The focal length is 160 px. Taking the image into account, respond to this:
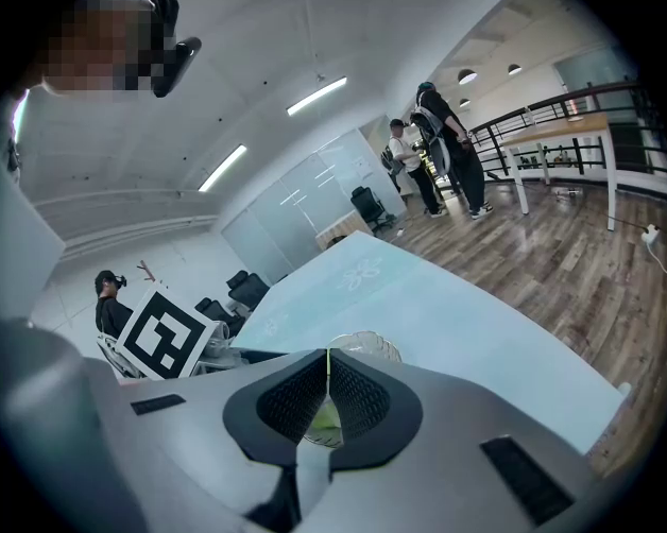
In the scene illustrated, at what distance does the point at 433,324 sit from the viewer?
19.5 centimetres

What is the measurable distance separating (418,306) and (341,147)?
4.118 metres

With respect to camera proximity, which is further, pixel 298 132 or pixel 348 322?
pixel 298 132

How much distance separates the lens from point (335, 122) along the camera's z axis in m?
2.988

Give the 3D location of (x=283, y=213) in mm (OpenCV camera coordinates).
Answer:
(-1223, -1280, 3696)

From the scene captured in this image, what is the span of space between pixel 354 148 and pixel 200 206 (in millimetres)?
4152

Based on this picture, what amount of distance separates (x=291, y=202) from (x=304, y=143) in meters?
1.409

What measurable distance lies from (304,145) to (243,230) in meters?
2.557

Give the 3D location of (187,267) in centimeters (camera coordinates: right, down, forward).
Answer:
(-304.8, -0.2, 266.1)

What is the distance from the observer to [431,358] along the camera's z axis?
158 millimetres

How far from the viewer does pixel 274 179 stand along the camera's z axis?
339.9 centimetres

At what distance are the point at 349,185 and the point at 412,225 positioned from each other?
1778 millimetres

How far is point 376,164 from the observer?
3356 mm

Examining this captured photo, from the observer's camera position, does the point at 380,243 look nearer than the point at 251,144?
Yes

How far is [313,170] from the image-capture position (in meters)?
3.393

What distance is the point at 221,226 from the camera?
370.5 cm

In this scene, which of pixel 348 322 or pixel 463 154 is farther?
pixel 463 154

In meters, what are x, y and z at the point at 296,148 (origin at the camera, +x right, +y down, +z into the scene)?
(-0.839, -2.730, 3.165)

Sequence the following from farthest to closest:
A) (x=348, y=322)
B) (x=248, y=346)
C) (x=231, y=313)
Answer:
(x=231, y=313) → (x=248, y=346) → (x=348, y=322)

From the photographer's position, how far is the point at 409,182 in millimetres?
4217

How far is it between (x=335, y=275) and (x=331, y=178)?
354.0 cm

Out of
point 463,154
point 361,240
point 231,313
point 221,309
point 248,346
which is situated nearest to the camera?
point 248,346

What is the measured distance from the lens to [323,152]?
128.28 inches
